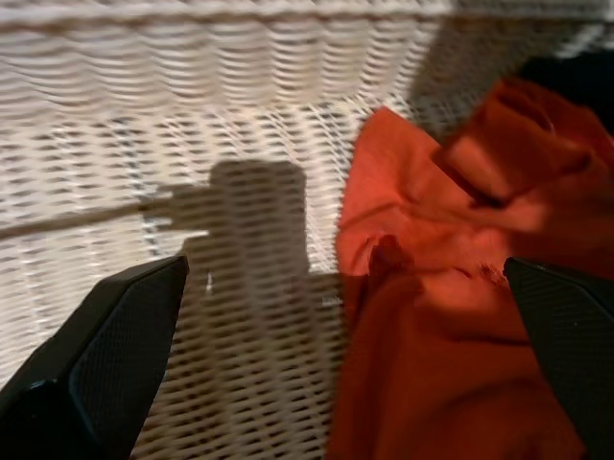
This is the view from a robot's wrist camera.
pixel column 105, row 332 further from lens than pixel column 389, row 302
No

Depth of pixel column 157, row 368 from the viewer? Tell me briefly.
Estimated at 89 mm.

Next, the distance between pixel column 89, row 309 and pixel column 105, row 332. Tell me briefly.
My estimate is 9 mm.

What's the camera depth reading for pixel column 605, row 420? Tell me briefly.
Pixel column 605, row 420 sits about 75 mm away.

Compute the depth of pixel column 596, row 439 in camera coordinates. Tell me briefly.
I'd say 77 mm.

